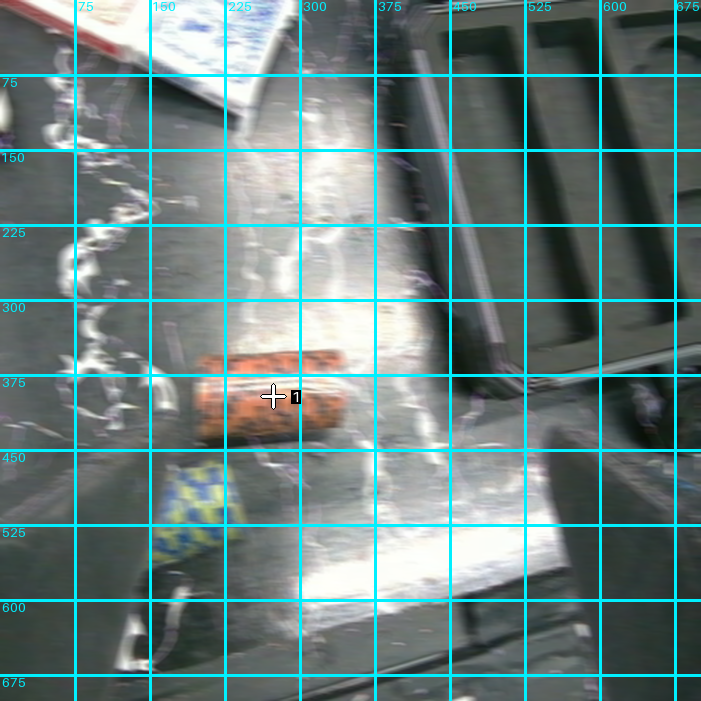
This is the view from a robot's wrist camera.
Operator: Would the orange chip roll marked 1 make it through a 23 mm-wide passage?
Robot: no
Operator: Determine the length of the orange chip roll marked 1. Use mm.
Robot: about 67 mm
